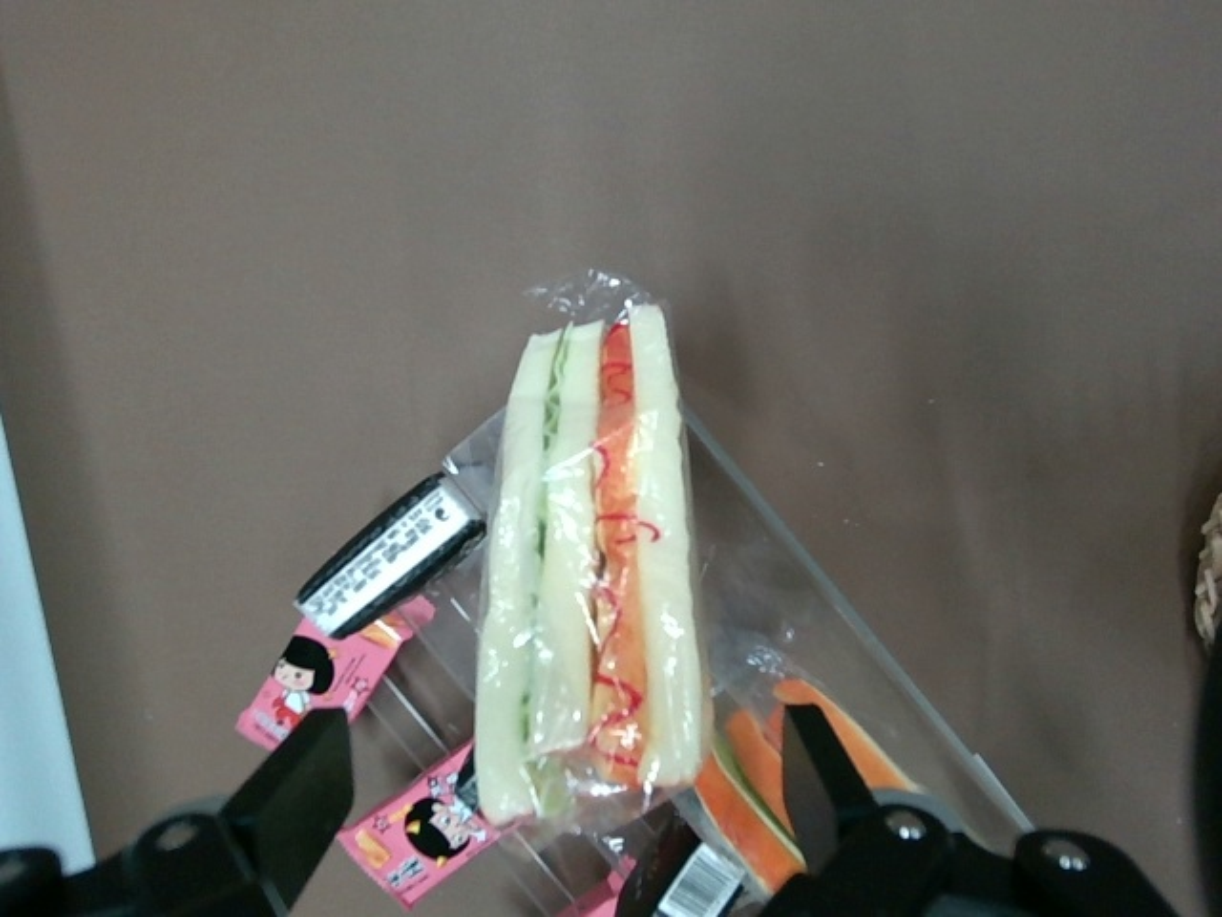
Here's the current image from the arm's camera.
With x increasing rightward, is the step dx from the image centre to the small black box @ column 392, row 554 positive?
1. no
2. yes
1
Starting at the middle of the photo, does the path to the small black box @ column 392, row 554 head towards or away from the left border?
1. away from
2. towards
2
